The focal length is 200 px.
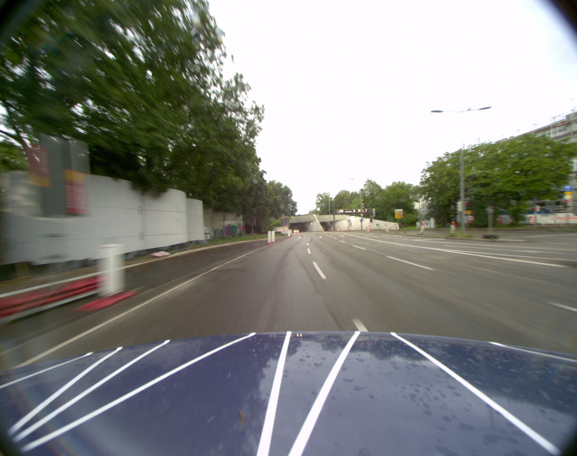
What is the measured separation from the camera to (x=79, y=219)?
4294mm

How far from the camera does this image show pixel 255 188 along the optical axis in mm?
30066

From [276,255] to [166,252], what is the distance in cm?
682

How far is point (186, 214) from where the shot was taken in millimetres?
15136

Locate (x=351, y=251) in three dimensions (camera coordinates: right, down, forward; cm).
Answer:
(384, 134, 1264)

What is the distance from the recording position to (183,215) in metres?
14.4

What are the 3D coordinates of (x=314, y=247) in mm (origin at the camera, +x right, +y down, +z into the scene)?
(2014, 1347, 16361)

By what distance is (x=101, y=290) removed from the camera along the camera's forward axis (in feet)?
14.4

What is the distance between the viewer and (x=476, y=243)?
14.2 metres

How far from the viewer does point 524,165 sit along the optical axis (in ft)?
92.4

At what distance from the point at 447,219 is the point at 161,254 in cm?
4934

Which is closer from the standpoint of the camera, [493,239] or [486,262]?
[486,262]

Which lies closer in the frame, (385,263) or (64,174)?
(64,174)

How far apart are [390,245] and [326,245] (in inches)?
190

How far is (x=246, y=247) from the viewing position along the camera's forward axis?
55.3 feet

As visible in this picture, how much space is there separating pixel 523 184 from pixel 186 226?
44.1m

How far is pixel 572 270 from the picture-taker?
587 centimetres

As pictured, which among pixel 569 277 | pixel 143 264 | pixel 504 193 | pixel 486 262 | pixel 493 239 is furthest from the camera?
pixel 504 193

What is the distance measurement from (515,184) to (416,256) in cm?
3520

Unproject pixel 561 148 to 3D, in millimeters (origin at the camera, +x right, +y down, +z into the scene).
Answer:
(38059, -11389, 28322)

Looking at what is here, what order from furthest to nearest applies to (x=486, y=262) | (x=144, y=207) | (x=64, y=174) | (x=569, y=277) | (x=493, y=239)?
(x=493, y=239) > (x=144, y=207) > (x=486, y=262) > (x=569, y=277) > (x=64, y=174)

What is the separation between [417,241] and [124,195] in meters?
20.8

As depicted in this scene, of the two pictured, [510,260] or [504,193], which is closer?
[510,260]
